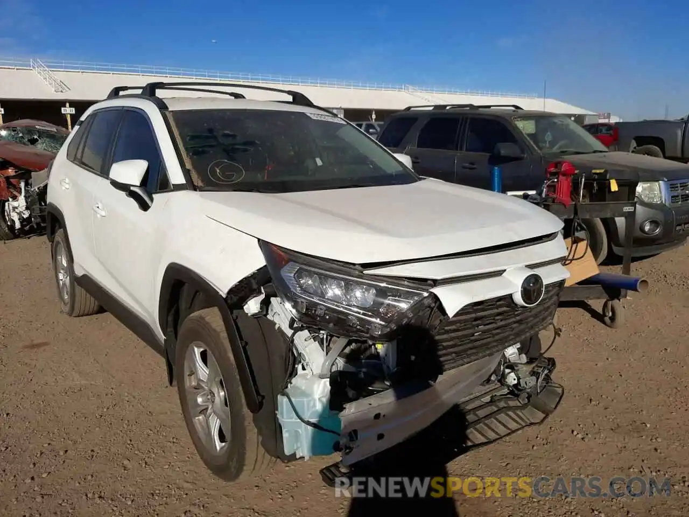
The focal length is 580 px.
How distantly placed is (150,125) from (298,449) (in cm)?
221

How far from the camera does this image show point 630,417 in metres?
3.58

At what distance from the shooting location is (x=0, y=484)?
9.78 ft

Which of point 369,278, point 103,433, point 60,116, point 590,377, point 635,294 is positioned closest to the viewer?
point 369,278

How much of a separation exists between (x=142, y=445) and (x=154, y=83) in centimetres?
248

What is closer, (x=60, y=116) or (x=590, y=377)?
(x=590, y=377)

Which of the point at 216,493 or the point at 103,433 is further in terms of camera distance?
the point at 103,433

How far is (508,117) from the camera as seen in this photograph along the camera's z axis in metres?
7.46

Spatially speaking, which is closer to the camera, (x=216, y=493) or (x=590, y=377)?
(x=216, y=493)

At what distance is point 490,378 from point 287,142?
193 centimetres

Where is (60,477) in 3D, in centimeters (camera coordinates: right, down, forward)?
(-150, 115, 306)

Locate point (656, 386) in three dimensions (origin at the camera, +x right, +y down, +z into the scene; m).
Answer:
(2.13, 0.87, 3.97)

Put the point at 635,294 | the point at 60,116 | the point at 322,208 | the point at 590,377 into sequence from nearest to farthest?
the point at 322,208 → the point at 590,377 → the point at 635,294 → the point at 60,116

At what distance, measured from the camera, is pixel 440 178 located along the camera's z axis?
7.98 meters

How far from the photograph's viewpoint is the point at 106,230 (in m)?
3.87

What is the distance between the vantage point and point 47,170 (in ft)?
25.0

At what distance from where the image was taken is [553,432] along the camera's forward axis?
342cm

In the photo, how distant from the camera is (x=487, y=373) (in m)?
2.90

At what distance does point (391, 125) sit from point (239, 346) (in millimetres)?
7268

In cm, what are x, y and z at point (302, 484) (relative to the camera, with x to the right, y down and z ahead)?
(-22, 117, 301)

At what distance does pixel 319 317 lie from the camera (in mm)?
2328

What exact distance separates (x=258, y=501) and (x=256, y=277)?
1.19 metres

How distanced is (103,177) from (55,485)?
208 cm
